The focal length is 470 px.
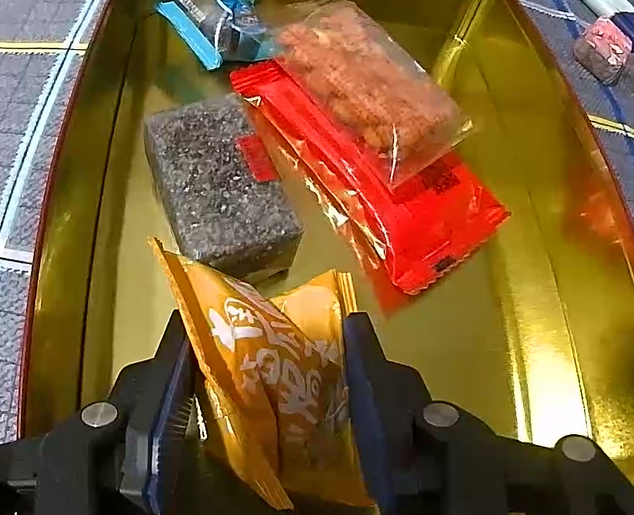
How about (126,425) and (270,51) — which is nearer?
(126,425)

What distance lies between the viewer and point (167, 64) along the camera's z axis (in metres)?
0.19

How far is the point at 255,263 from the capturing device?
0.14m

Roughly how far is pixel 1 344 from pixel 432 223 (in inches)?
6.08

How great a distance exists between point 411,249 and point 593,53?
20.9 cm

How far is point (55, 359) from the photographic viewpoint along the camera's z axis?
0.346 ft

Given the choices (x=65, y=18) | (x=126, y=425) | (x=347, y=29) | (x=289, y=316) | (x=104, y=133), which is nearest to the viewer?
(x=126, y=425)

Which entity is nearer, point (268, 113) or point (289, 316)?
point (289, 316)

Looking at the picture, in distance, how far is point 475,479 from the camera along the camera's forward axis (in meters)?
0.07

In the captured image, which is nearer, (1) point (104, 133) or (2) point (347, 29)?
(1) point (104, 133)

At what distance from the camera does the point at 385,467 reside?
0.238ft

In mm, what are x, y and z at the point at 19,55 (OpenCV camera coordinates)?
(-144, -96, 181)

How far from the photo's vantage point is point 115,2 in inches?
5.59

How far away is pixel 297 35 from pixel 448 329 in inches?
4.86

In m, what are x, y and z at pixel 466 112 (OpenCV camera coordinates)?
(0.072, -0.067, 0.210)

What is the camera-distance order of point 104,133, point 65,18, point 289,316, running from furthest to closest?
1. point 65,18
2. point 104,133
3. point 289,316

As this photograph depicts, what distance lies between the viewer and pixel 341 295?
0.418ft

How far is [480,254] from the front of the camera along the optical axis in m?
0.18

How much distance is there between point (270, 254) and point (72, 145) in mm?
66

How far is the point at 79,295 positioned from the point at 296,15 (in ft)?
0.46

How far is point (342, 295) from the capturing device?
0.13 metres

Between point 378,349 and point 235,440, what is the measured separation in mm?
36

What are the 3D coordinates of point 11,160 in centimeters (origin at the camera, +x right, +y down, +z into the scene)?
(-12.2, -3.6, 15.8)
